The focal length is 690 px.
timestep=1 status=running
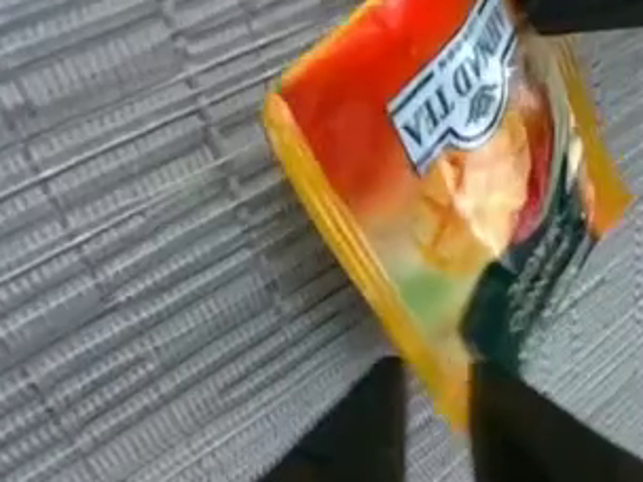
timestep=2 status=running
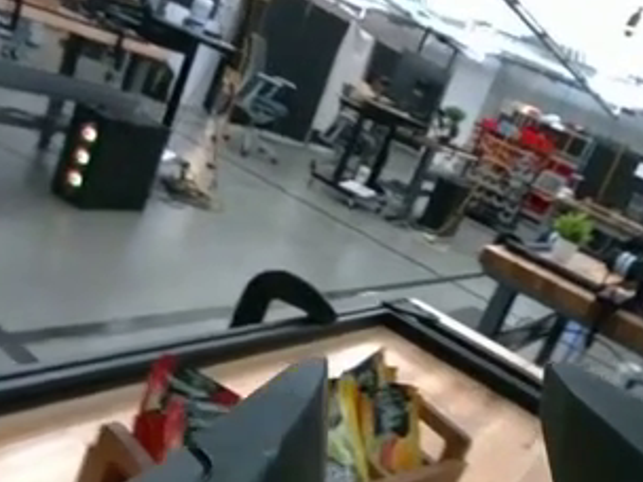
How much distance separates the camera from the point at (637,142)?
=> 4.701 meters
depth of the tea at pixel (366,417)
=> 0.420 meters
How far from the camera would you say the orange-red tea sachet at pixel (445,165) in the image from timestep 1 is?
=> 0.106 meters
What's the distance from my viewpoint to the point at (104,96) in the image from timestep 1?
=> 0.082 meters
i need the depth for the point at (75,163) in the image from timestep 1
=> 0.083 meters
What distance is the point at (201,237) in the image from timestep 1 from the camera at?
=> 0.095 meters
